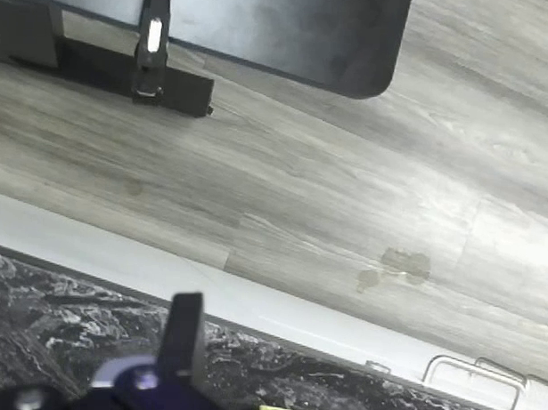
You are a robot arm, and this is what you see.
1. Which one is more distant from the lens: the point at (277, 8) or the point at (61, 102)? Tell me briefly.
Farther: the point at (61, 102)
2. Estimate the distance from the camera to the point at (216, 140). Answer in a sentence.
The camera is 4.2ft from the point at (216, 140).
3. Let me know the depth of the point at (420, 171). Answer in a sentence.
It's about 4.6ft away.
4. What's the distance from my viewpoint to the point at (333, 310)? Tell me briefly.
Around 4.2ft.
